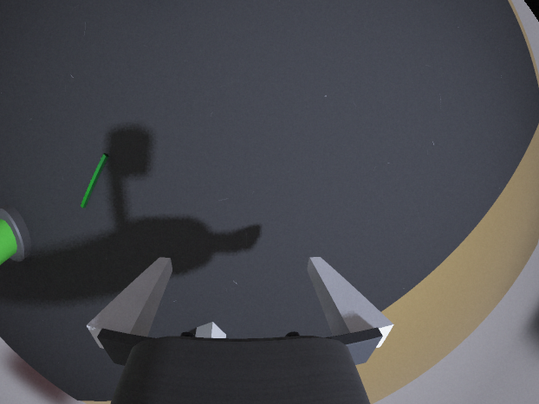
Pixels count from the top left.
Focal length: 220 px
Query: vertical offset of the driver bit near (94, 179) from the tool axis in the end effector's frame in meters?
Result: 0.044 m up
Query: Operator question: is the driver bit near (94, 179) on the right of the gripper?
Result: no
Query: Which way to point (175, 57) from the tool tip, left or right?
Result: left
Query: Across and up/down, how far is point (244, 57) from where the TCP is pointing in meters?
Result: 0.004 m right, then 0.151 m up
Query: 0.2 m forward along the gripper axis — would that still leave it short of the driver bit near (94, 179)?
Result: no
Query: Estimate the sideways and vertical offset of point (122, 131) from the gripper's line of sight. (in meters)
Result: 0.113 m left, then 0.089 m up
